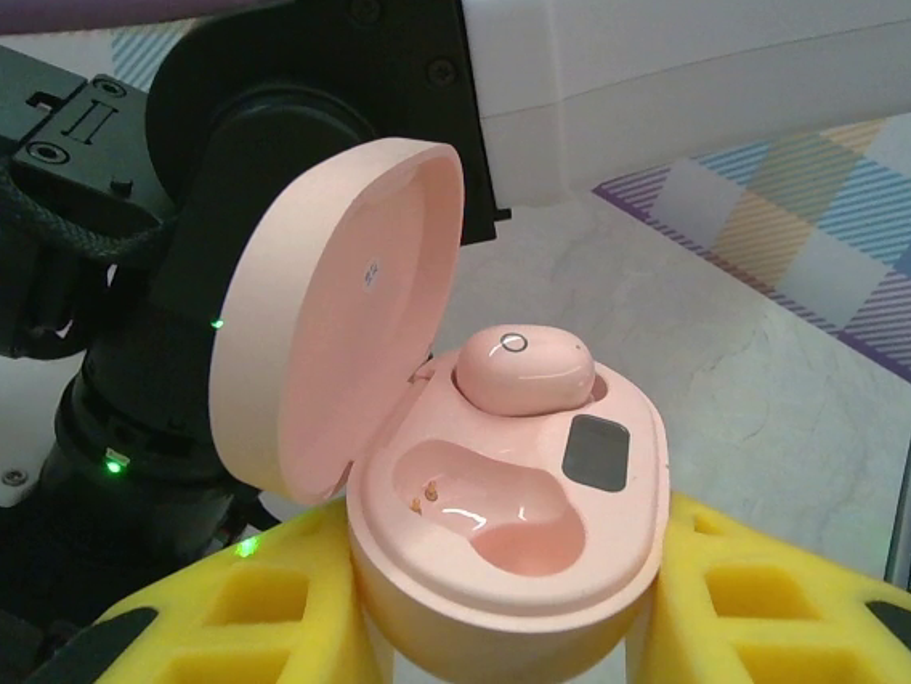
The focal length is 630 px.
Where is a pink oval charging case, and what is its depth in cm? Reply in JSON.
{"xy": [506, 532], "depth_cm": 7.6}
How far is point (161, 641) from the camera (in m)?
0.06
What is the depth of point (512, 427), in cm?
8.7
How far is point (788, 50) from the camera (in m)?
0.13
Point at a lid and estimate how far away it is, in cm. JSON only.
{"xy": [342, 281], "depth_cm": 7.1}
